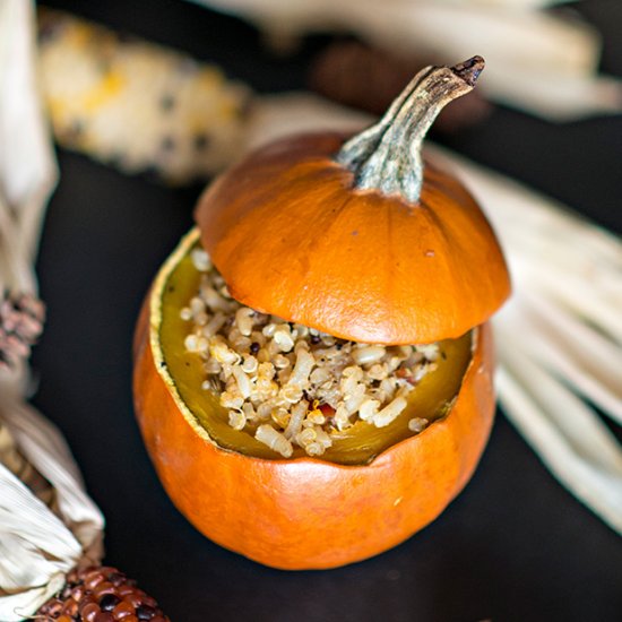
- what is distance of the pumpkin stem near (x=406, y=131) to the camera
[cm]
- 33cm.
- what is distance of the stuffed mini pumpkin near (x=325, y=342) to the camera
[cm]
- 34cm.
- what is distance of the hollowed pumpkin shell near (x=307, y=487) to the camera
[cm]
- 32cm.
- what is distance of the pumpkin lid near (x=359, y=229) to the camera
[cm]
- 33cm.
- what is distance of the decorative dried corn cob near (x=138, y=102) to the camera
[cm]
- 45cm.
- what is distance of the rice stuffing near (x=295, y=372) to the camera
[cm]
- 33cm.
